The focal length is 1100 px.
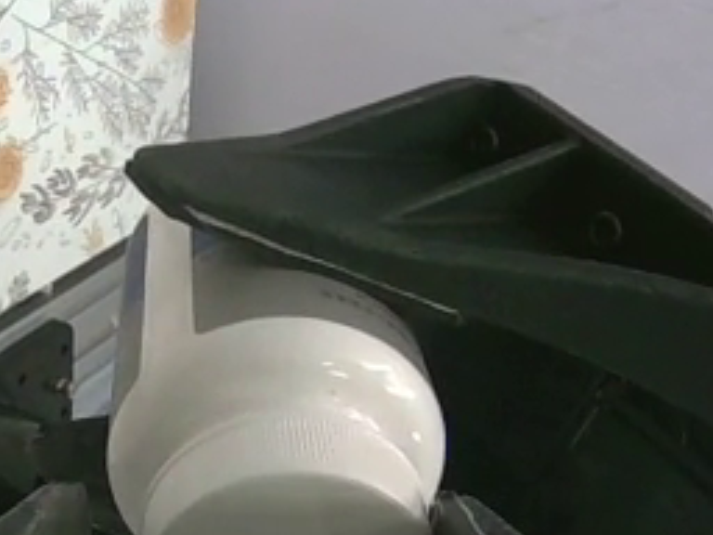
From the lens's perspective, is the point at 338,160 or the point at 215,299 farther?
the point at 338,160

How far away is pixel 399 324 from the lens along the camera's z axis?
168 mm

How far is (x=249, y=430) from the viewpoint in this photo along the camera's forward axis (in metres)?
0.134

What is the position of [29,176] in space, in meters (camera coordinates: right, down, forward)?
(-0.157, -0.043, 0.521)

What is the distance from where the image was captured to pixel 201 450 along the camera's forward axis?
134 mm

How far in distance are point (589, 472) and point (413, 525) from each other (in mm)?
76

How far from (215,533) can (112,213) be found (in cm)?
50.0

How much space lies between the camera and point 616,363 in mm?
169

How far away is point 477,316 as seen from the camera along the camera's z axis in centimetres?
16.7

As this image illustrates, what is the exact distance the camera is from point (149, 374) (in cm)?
14.9

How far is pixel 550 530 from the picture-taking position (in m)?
0.207

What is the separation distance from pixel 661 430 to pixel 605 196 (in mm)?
43

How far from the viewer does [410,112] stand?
7.75 inches

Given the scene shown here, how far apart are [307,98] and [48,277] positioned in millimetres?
212

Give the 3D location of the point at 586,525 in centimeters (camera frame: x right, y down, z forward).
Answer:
(4.2, 4.8, 20.3)

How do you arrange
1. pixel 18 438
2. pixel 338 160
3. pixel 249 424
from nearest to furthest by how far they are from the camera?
pixel 249 424 → pixel 338 160 → pixel 18 438

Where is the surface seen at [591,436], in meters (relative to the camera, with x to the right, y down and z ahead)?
(0.043, 0.031, 0.202)

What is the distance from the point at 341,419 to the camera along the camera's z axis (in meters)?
0.139

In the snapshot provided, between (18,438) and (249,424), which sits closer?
(249,424)

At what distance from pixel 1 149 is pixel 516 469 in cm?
35.6

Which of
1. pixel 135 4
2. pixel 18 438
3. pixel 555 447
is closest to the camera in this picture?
pixel 555 447

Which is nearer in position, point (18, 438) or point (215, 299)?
point (215, 299)

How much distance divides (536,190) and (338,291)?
4.8cm
